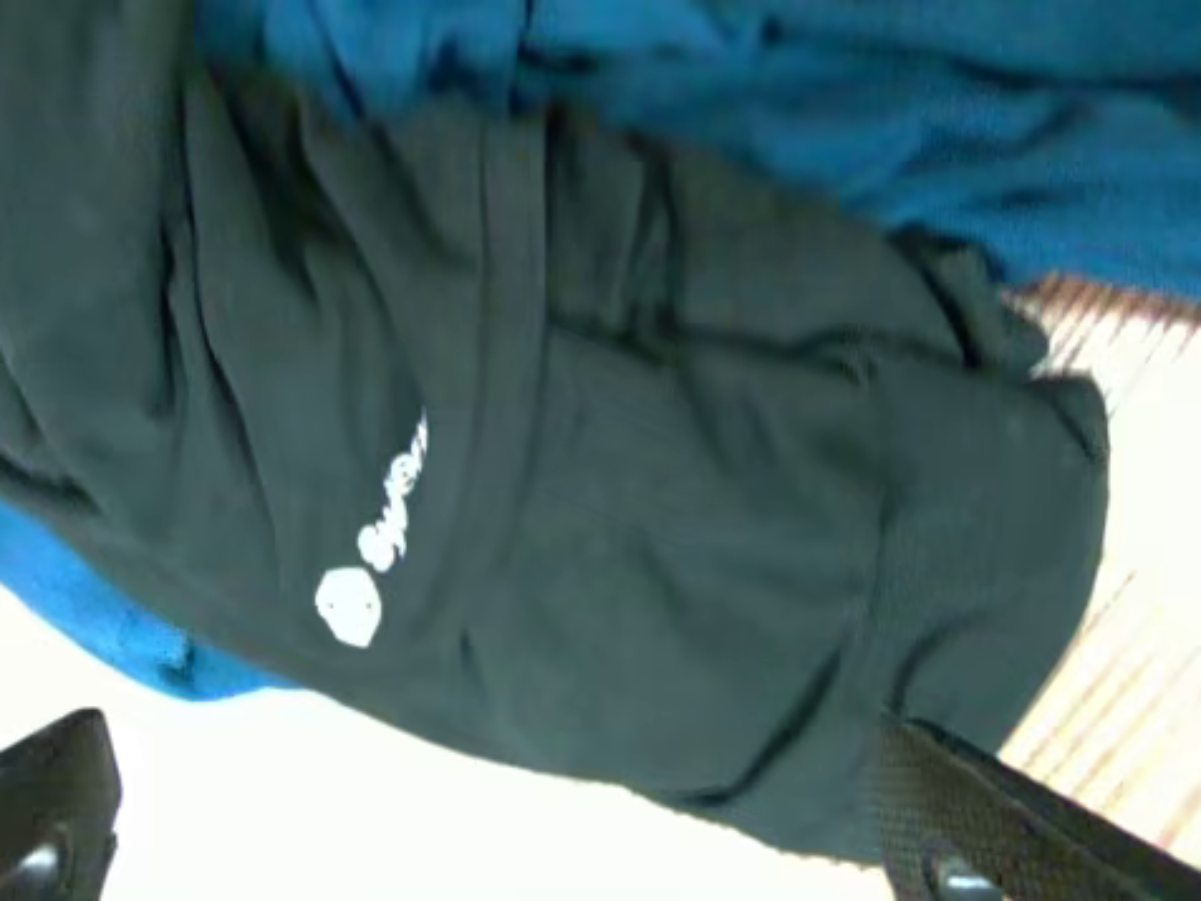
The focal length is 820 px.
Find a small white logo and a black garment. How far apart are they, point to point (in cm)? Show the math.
Small white logo: pixel (346, 594), depth ≈ 20.7 cm
Black garment: pixel (750, 506), depth ≈ 19.9 cm
Offset across the image ≈ 10.2 cm
Depth offset = 20.7 − 19.9 = 0.8 cm
Total distance = √(offset across the image² + depth offset²) = √(10.2² + 0.8²) = 10.2 cm
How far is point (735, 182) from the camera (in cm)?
18.9
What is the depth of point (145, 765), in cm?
27.9
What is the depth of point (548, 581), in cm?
20.9
